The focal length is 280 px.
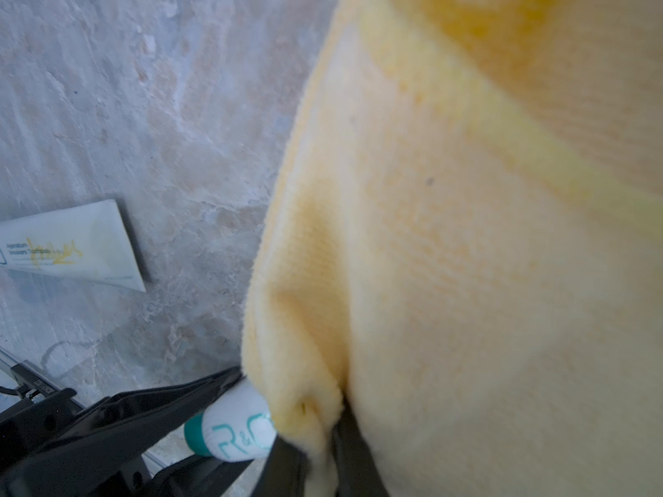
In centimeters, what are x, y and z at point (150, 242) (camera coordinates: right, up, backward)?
(-9.7, 0.3, -14.8)

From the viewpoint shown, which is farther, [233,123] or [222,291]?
[222,291]

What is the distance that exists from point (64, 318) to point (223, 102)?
26.9cm

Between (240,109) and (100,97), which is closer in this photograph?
(240,109)

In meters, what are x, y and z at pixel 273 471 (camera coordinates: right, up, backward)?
(-0.013, -0.046, -0.061)

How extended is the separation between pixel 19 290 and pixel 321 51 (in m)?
0.381

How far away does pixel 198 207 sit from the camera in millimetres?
123

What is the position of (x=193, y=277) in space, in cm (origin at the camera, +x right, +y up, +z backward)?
(-7.1, -1.4, -14.2)

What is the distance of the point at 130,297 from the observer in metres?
0.179

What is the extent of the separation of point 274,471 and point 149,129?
0.422 feet

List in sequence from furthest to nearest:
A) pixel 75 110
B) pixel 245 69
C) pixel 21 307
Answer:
1. pixel 21 307
2. pixel 75 110
3. pixel 245 69

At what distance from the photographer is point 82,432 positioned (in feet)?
0.368

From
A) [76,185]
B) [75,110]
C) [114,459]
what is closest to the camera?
[114,459]

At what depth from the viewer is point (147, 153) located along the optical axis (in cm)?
12.5

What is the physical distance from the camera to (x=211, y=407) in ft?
0.417

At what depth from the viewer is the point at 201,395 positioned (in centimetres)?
12.9

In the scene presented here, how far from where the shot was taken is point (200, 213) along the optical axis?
12.4 cm

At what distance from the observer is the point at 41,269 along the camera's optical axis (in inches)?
6.99

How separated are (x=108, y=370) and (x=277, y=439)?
25.2 centimetres

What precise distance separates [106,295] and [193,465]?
12.6 centimetres

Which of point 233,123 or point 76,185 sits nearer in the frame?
point 233,123

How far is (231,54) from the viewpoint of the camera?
3.60 inches

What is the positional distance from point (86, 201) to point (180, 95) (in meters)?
0.107
